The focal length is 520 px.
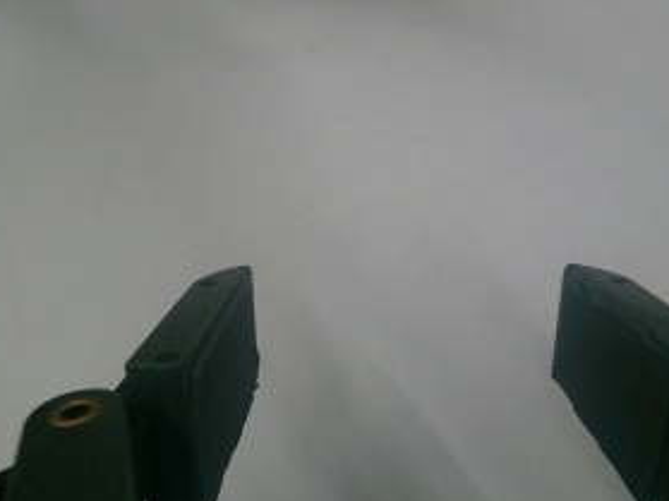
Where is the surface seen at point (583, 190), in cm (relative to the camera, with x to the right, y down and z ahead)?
(9.0, -2.2, 18.3)

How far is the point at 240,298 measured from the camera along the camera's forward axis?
0.296 feet

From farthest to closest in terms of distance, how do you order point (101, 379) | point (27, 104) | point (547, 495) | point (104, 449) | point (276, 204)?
point (27, 104) > point (276, 204) > point (101, 379) > point (547, 495) > point (104, 449)

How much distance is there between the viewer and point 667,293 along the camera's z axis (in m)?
0.156

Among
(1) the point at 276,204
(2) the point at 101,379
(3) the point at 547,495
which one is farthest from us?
(1) the point at 276,204

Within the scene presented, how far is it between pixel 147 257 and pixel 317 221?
58mm

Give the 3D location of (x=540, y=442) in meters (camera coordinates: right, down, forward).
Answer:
(0.054, 0.050, 0.132)

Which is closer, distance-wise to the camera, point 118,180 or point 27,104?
point 118,180

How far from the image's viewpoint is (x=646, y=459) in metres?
0.070

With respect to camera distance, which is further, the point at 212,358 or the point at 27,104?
the point at 27,104

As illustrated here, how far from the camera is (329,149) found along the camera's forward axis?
0.203 m

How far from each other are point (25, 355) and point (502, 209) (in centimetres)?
15.8

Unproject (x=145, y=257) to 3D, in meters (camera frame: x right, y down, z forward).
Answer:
(-0.062, 0.002, 0.176)

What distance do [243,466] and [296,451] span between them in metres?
0.014

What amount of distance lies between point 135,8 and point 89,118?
0.089 meters

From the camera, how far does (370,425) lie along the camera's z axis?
13.7 centimetres

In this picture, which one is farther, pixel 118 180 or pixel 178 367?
pixel 118 180

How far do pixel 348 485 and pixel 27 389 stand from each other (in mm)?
94

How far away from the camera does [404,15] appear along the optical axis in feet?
0.854

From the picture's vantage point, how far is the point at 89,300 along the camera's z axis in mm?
167

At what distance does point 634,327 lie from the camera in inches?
2.90

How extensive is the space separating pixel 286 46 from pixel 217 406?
209 mm

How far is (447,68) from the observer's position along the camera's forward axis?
0.761 ft
